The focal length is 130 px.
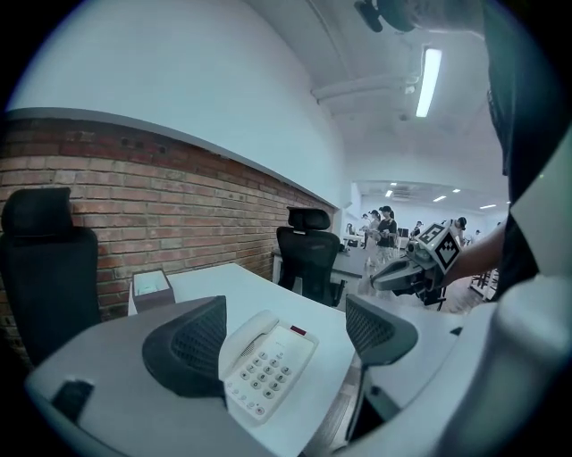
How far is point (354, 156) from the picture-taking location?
271.0 centimetres

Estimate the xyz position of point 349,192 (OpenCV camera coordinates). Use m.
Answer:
(1.365, -0.830, 2.825)

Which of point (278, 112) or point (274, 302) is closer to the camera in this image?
point (274, 302)

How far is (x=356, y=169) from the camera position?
2.711m

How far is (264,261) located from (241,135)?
102.8 cm

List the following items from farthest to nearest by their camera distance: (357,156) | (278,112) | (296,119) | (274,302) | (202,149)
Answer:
(357,156)
(296,119)
(278,112)
(202,149)
(274,302)

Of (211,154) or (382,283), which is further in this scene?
(211,154)

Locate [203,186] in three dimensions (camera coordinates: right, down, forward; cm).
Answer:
(-49.7, -24.8, 69.6)

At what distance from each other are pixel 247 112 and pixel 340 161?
249.4 cm

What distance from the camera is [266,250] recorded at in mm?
1233

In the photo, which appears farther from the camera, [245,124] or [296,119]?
[296,119]

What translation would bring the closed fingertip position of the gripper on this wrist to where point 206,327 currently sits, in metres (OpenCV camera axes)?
(-0.054, 0.003, -0.050)

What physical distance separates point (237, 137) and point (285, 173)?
0.519 m

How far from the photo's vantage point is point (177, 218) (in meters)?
0.596

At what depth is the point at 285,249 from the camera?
1.075m

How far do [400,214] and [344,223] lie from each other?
10.343 ft

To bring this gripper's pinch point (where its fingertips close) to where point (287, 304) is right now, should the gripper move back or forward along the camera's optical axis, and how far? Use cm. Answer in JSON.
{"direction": "forward", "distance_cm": 38.4}

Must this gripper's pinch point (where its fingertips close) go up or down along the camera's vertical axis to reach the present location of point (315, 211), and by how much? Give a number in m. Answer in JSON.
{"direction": "up", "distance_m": 0.169}

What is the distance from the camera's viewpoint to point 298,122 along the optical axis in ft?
3.913

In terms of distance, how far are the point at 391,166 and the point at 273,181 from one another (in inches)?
105.68

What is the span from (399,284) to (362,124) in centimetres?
328.9

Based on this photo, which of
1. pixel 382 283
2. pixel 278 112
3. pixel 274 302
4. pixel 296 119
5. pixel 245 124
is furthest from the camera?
pixel 296 119

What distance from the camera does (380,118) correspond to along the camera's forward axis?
1860mm

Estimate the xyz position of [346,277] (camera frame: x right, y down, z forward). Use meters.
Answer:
(0.429, 0.356, 0.922)

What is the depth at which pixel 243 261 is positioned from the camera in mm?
1007

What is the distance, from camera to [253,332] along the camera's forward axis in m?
0.252

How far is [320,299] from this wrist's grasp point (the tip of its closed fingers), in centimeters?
104.2
